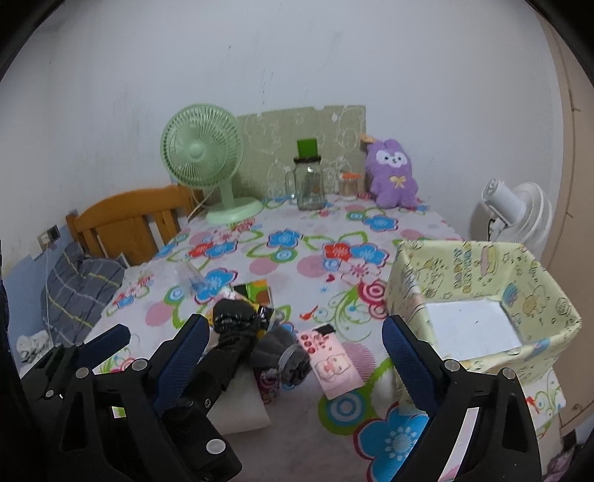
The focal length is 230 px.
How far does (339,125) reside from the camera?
0.593 metres

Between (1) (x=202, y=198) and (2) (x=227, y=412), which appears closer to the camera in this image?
(2) (x=227, y=412)

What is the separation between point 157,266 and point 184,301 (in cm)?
17.2

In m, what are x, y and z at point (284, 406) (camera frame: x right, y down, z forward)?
(-0.010, 0.145, 0.184)

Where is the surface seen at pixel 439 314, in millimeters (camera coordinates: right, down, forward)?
(176, 75, 233)

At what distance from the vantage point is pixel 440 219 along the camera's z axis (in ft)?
1.565

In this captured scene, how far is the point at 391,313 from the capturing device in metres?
0.232

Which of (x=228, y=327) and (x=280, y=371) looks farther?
(x=228, y=327)

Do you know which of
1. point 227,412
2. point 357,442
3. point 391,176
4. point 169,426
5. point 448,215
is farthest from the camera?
point 448,215

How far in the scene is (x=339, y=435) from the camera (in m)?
0.150

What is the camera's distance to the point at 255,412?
0.164 m

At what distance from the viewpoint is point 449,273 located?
22.3cm

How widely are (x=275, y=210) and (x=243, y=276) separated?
0.297 meters

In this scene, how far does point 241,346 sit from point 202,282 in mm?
196

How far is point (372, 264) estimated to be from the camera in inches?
14.17

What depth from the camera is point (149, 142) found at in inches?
24.93

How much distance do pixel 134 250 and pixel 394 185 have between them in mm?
1044
